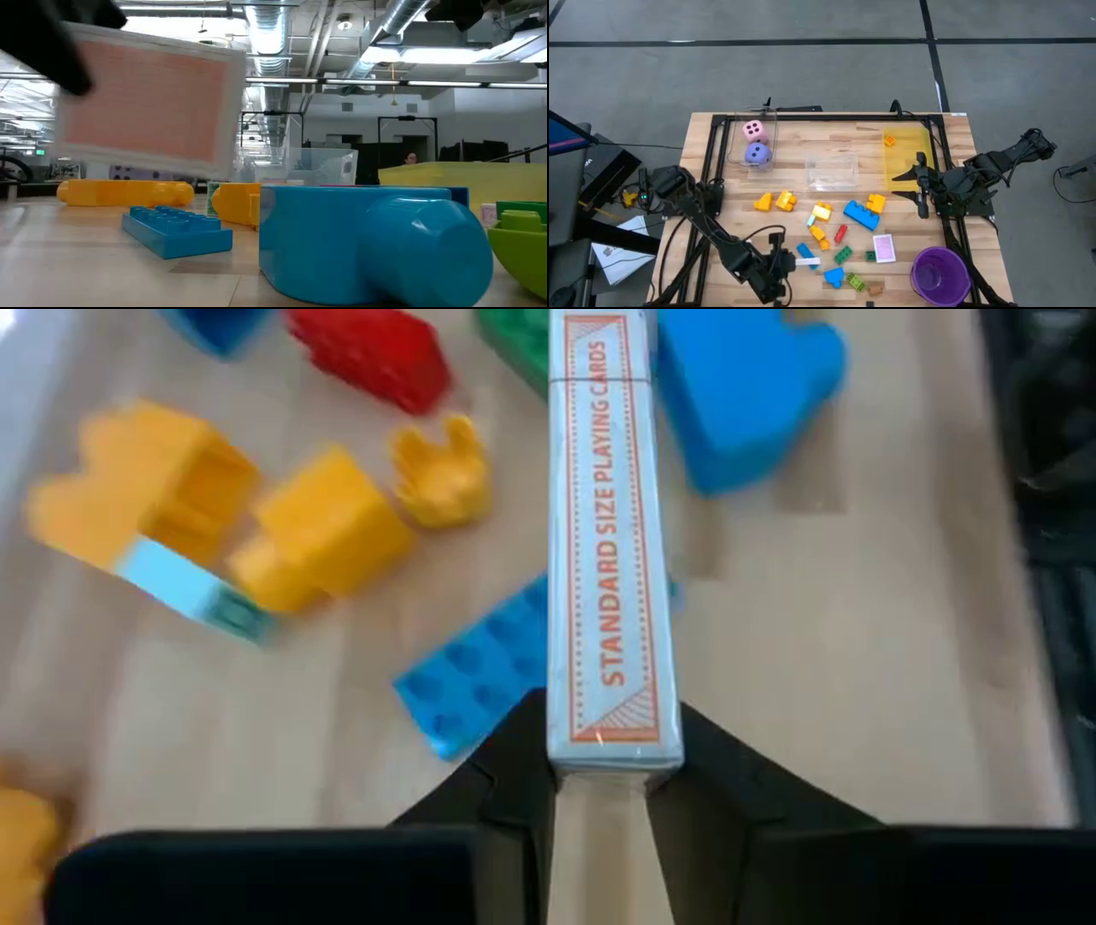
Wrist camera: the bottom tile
Input: Now determine: the card box at (612, 549) or the spot at (358, 534), which is farther from the camera? Answer in a sentence.
Output: My answer is the spot at (358, 534).
Input: Is the spot at (246, 375) less than 10 cm from the camera? Answer yes or no.
Output: no
Input: Is the spot at (746, 446) more in the foreground than the spot at (373, 381)? Answer yes or no.
Output: yes
Input: Work out whether the spot at (356, 693) or the spot at (696, 815) is the more distant one. Tell me briefly.
Output: Farther: the spot at (356, 693)
Input: How far is the spot at (246, 375) to the spot at (696, 815)? No need to be exact. Tell me briefly.
Output: ~27 cm
Input: Tell me if the spot at (926, 491) is nearer to the camera than 30 cm. Answer yes or no.
Output: yes
Input: In three-dimensional space, how far apart are the card box at (612, 549) and the spot at (926, 491)? No need to be exact. Tell me briefly.
Output: About 17 cm, straight-line.
